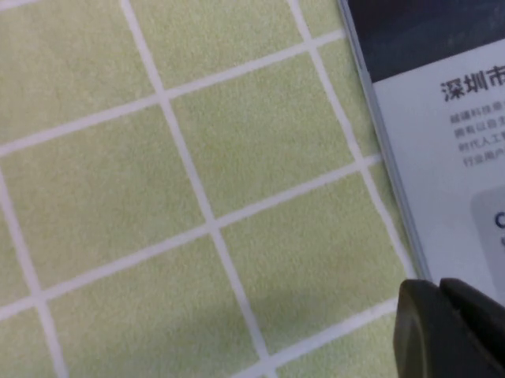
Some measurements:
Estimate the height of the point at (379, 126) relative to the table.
0.0 cm.
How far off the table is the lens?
14.5 cm.
